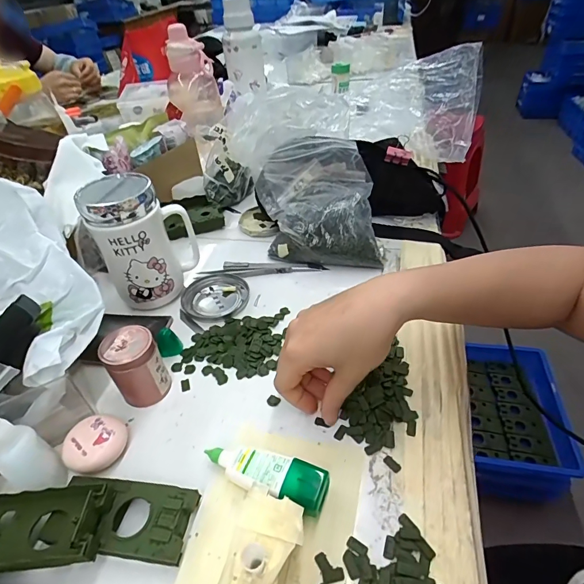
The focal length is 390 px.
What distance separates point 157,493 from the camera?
280 millimetres

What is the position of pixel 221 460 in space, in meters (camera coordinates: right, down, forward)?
(-0.055, 0.133, 0.304)

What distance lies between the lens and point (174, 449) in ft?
1.069

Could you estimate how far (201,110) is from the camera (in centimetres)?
86.5

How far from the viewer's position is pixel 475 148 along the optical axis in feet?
5.768

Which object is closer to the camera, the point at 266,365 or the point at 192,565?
the point at 192,565

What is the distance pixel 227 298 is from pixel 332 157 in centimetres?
22.7

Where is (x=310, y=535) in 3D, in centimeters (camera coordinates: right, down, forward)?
(1.3, 17.2, 26.8)

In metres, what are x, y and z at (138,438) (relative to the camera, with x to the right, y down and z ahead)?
(-0.133, 0.128, 0.335)

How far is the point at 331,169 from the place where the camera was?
52.7 centimetres

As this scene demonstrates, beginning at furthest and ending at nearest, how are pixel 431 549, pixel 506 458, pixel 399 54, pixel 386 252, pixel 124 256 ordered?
pixel 399 54
pixel 506 458
pixel 386 252
pixel 124 256
pixel 431 549

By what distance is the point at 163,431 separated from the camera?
339 millimetres

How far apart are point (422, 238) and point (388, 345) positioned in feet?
0.961

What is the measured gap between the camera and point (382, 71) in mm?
1315

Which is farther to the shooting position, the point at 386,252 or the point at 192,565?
the point at 386,252

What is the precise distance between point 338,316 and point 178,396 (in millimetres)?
182

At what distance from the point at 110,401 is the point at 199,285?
176 millimetres

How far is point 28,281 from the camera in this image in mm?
363

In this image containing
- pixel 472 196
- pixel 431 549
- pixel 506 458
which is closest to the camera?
pixel 431 549

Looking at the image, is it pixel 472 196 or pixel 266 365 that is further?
pixel 472 196

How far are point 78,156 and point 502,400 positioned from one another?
43.39 inches

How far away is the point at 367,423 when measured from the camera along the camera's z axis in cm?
32.6

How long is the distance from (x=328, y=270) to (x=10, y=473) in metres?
0.368
